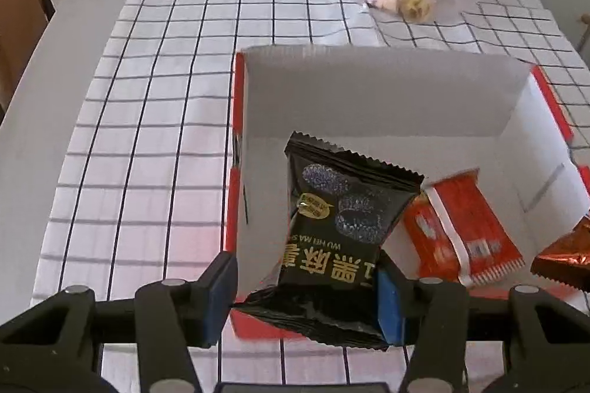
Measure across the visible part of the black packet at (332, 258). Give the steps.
Real size ≈ 6.2 cm
Edges: (307, 337), (365, 156)
Size in the image = √((365 − 307)² + (337 − 156)²) = 190 px
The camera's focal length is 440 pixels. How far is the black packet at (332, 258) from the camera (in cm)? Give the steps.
Depth = focal length × real size ÷ size in the image = 440 × 6.2 ÷ 190 = 14.4 cm
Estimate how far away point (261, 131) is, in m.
0.417
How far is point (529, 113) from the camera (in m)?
0.375
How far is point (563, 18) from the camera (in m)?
0.807
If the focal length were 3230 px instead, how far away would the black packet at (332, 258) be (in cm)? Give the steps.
Depth = focal length × real size ÷ size in the image = 3230 × 6.2 ÷ 190 = 105.4 cm
